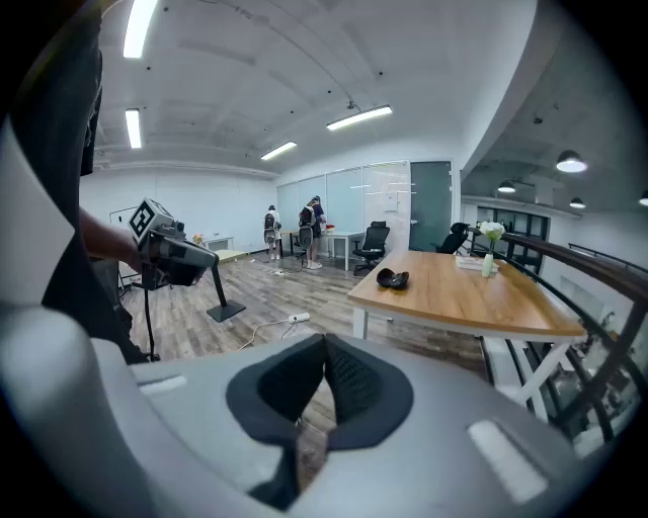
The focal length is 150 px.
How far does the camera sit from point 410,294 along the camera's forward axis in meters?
0.56

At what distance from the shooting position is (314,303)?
6.553 ft

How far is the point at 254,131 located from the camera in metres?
3.24

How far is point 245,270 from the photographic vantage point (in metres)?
3.35

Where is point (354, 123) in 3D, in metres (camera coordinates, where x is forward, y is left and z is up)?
(3.209, -0.766, 3.550)

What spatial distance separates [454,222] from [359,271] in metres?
2.29

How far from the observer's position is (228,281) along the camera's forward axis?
2700 millimetres

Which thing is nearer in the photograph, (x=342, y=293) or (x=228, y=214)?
(x=342, y=293)

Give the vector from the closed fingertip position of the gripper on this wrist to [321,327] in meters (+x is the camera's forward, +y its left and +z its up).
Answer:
(1.399, 0.037, -0.660)

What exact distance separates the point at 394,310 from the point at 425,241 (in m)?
3.31

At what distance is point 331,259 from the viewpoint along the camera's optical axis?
13.591 feet

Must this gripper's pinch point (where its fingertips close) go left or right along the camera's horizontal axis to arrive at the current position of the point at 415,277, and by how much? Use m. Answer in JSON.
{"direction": "right", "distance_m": 0.470}

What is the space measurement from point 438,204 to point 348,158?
2.53 meters

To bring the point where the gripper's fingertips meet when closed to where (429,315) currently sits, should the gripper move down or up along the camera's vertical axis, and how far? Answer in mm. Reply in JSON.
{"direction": "down", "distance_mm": 135}

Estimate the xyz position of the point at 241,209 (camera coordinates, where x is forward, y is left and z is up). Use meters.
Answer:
(4.545, 2.777, 1.614)

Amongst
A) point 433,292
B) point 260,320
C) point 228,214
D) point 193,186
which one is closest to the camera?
point 433,292

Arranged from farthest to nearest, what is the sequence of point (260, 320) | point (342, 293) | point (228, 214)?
point (228, 214)
point (342, 293)
point (260, 320)

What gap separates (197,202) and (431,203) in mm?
5993

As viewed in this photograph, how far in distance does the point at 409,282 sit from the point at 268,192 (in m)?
5.84

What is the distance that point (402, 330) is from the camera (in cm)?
135.7

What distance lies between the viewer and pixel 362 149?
3350 millimetres

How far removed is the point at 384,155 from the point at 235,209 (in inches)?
180.51

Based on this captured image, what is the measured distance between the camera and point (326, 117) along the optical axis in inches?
113.91

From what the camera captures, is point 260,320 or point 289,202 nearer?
point 260,320

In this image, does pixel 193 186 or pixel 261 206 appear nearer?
pixel 193 186

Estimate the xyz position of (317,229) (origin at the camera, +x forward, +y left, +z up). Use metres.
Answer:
(3.224, 0.177, 0.634)

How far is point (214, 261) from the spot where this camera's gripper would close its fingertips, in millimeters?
239
